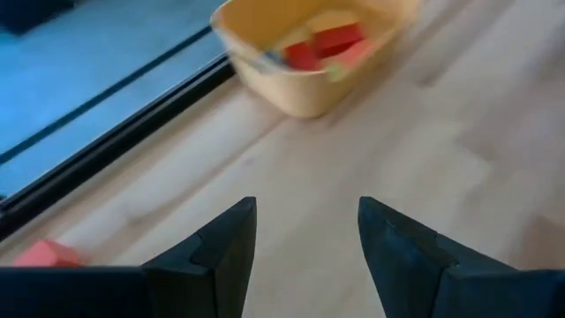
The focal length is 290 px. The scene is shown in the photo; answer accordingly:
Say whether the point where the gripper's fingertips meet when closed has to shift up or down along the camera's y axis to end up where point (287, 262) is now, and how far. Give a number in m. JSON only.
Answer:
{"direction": "down", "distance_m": 0.064}

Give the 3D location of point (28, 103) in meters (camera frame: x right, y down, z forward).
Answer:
(-1.474, -0.333, 1.634)

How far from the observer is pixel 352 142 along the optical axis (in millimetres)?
289

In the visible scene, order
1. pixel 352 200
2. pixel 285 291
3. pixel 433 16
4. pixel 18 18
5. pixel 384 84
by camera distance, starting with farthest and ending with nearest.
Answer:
pixel 18 18 > pixel 433 16 > pixel 384 84 > pixel 352 200 > pixel 285 291

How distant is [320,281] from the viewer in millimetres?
226

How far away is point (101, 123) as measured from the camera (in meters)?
1.511

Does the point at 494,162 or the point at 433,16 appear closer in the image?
the point at 494,162

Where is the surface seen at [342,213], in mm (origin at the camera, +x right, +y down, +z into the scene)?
(52, 46, 252)

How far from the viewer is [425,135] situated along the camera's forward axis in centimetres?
28.5

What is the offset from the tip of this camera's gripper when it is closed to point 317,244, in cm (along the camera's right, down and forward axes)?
(1.8, 5.0, 13.1)

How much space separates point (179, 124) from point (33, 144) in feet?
5.475

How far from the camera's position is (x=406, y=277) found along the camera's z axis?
2.89 inches

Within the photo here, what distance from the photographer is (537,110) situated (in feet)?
0.943

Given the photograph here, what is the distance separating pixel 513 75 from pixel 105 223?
45.3 cm

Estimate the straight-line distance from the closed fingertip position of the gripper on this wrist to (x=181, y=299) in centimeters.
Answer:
7.1

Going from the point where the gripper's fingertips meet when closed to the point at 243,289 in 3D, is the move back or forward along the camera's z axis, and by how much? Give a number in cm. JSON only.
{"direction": "back", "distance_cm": 2.5}

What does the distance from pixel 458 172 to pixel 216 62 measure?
0.291 meters

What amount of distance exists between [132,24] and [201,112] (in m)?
2.075

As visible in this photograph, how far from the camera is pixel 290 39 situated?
36.6 centimetres

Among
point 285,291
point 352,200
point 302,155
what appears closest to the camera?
point 285,291

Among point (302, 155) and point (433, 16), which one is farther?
point (433, 16)

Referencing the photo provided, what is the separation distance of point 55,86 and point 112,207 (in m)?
1.927

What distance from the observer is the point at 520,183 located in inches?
9.86

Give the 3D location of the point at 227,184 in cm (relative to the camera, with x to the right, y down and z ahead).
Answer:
(-5.5, 2.2, 27.8)

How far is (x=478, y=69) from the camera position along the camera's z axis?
0.324 metres

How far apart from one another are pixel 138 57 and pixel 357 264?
1.952 metres

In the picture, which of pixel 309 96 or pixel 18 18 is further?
pixel 18 18
